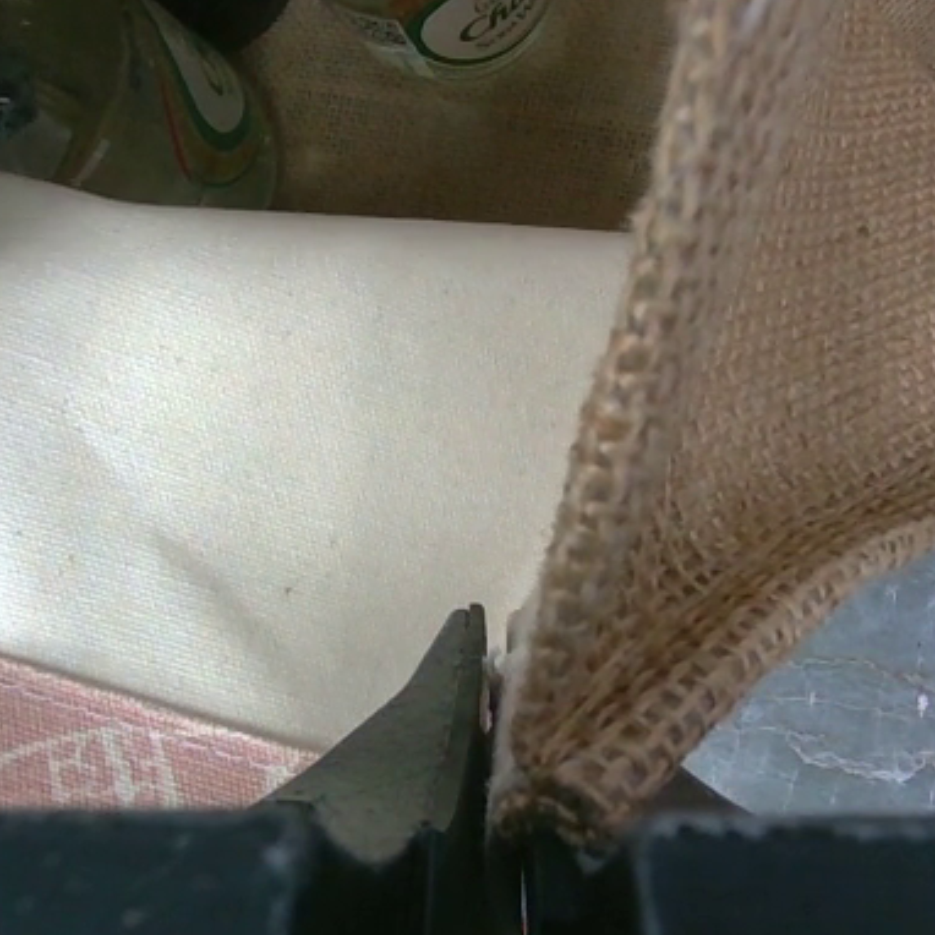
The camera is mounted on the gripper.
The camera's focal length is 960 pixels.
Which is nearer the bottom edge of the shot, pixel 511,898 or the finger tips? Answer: pixel 511,898
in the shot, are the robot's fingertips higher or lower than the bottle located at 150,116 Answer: lower
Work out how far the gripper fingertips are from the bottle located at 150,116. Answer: ~6.0 in
